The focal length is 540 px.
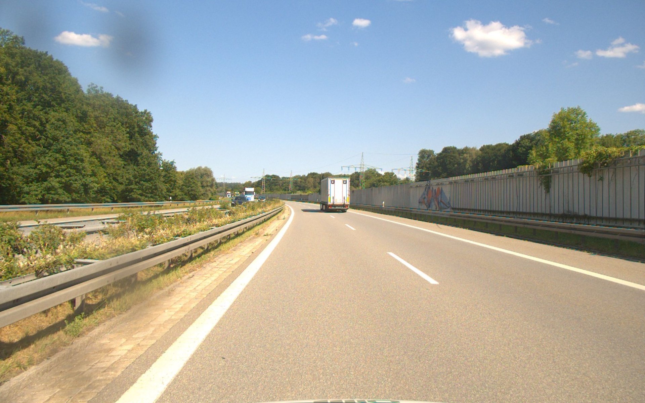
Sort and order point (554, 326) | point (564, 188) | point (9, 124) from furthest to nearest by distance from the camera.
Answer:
point (9, 124), point (564, 188), point (554, 326)

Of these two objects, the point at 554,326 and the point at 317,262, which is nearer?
the point at 554,326

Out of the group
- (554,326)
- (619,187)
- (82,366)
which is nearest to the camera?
(82,366)

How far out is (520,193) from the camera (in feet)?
92.7

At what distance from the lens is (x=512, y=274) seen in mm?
11072

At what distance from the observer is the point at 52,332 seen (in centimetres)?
566

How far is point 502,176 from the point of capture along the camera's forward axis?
30576 millimetres

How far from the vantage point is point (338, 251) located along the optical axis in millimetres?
15940

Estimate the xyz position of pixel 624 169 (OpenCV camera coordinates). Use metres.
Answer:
(10.34, -0.94, 18.89)

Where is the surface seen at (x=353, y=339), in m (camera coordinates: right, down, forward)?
(0.28, 1.47, 5.92)

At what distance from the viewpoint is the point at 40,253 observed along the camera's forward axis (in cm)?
619

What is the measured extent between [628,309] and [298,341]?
4.81 m

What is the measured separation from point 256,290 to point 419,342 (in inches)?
154

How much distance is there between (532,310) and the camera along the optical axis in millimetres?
7520

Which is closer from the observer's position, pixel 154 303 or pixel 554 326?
pixel 554 326

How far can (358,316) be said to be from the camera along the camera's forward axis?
719 cm

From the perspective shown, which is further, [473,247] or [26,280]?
[473,247]

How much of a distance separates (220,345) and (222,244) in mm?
10232

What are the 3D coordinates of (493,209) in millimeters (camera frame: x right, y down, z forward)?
(9855, 646, 32266)

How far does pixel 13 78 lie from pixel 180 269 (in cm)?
8280

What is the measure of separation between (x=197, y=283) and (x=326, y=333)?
445 centimetres

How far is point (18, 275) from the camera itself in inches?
211

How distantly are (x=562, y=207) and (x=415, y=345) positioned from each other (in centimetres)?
2010
